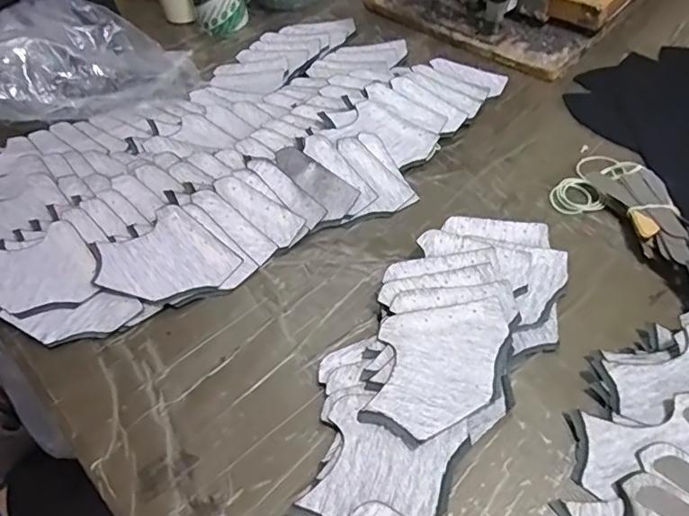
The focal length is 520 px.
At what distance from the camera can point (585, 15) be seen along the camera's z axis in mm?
692

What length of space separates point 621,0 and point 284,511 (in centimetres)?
76.0

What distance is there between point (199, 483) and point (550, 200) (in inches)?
16.74

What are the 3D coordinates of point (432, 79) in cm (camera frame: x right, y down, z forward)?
(11.1, -22.6, 66.0)

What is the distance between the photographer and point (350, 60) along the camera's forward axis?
735 mm

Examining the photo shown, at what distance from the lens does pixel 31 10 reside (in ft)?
2.176

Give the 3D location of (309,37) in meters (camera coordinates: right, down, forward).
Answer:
(-0.051, -0.328, 0.774)

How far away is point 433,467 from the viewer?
37.4 cm

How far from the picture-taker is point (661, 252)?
1.534ft

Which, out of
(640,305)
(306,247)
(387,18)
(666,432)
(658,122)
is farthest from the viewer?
(387,18)

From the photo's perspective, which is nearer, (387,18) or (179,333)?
(179,333)

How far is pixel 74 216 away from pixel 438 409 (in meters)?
0.415

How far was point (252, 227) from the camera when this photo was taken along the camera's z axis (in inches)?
20.76

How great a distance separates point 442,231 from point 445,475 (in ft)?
0.723

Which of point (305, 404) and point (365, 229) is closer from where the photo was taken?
point (305, 404)

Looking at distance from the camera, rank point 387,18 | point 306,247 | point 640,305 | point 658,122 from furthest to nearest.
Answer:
point 387,18
point 658,122
point 306,247
point 640,305

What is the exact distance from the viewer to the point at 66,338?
46.8 centimetres

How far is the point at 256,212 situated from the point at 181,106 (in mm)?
234

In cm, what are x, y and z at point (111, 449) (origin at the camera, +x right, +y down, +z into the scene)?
(-18.1, 14.9, 40.5)

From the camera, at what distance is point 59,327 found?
0.474 m

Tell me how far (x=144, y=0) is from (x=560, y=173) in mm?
776

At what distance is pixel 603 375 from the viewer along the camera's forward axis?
1.320 feet

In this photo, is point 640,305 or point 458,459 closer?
point 458,459
